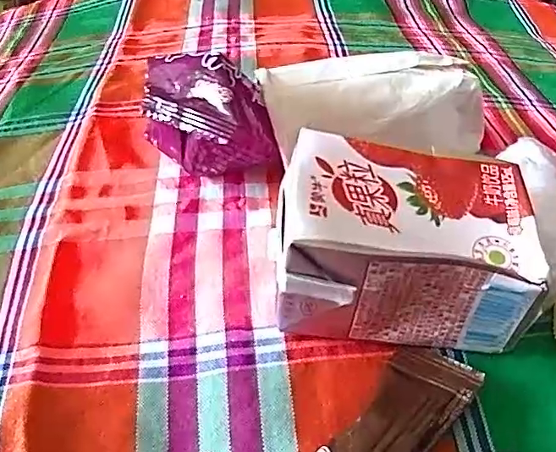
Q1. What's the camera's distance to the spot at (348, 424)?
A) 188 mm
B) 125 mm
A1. B) 125 mm

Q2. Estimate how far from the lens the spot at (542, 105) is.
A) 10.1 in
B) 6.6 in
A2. A) 10.1 in

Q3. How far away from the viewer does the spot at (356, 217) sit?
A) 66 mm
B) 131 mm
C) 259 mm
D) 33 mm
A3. B) 131 mm

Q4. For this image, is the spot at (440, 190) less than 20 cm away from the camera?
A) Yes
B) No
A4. A) Yes

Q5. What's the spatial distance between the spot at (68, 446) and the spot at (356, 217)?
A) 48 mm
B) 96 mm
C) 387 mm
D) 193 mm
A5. B) 96 mm

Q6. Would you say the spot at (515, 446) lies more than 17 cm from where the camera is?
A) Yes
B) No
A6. B) No

